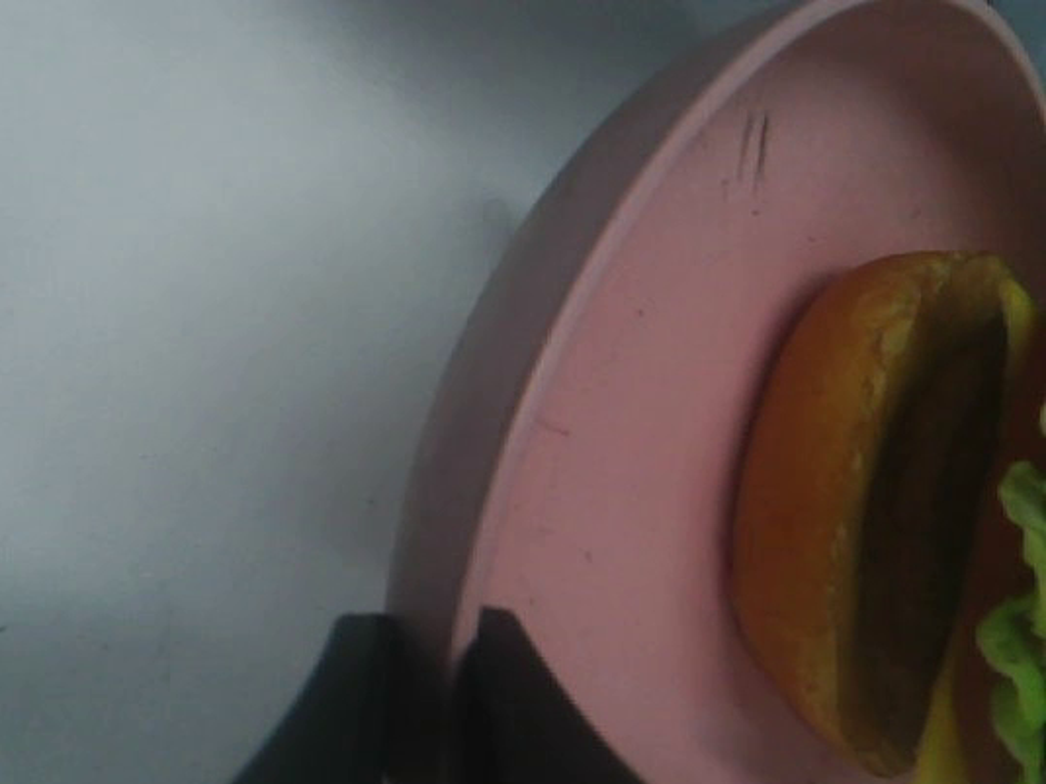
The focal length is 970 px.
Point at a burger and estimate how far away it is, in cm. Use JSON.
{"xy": [869, 511], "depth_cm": 15.4}
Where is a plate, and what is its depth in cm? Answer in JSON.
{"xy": [638, 489], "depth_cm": 15.4}
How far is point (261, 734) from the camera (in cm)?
28.1
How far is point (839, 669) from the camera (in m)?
0.154
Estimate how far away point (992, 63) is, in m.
0.151
